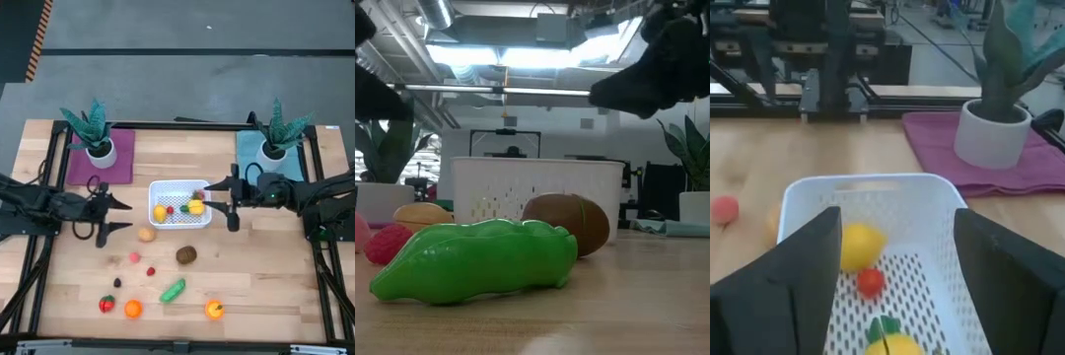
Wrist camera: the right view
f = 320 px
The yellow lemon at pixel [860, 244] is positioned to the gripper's left.
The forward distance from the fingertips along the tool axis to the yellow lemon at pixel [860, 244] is 6.1 inches.
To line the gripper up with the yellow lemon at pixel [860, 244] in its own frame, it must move 4.2 inches down.
